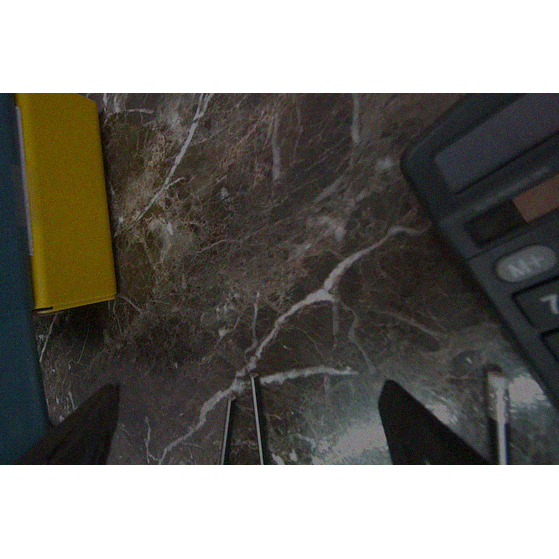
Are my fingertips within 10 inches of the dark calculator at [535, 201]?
yes
